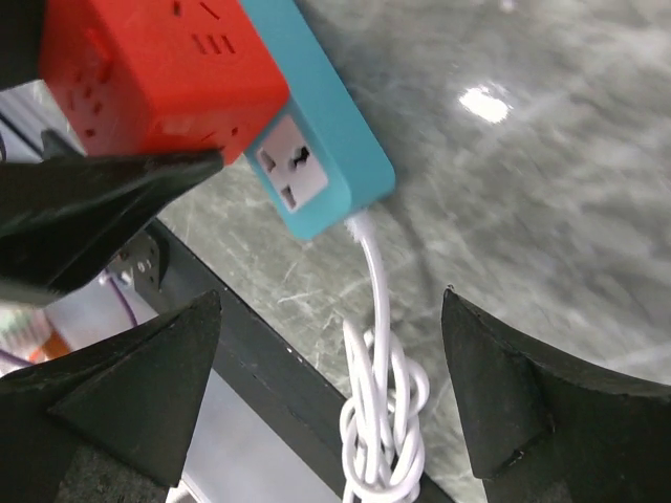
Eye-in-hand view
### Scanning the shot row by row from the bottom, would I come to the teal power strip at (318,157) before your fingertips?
No.

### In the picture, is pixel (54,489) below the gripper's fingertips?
Yes.

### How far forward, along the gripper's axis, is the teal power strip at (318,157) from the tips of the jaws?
Looks like 5.3cm.

